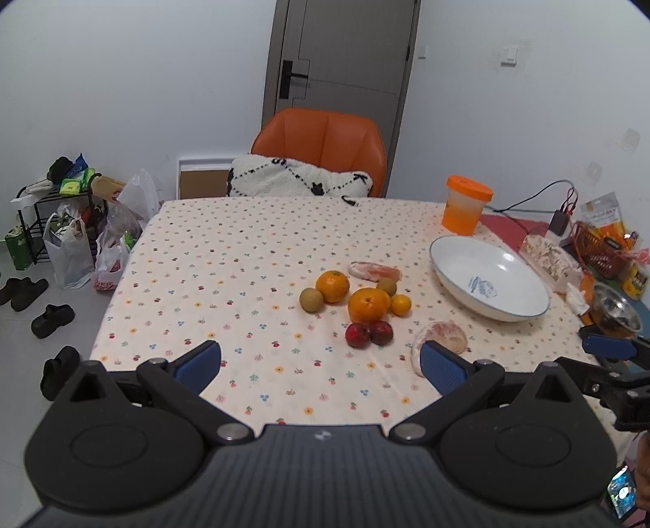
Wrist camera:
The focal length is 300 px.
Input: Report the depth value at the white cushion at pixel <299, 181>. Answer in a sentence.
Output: In camera coordinates, the white cushion at pixel <299, 181> has a depth of 94.5 centimetres.
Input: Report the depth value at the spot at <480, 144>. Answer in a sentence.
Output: In camera coordinates, the spot at <480, 144> has a depth of 117.2 centimetres.
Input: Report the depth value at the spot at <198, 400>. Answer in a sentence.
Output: In camera coordinates, the spot at <198, 400> has a depth of 7.1 centimetres.
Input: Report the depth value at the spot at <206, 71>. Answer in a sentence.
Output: In camera coordinates, the spot at <206, 71> has a depth of 132.2 centimetres.
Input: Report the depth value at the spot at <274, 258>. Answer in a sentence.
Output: In camera coordinates, the spot at <274, 258> has a depth of 42.1 centimetres.
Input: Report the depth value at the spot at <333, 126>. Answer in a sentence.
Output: In camera coordinates, the spot at <333, 126> has a depth of 101.8 centimetres.
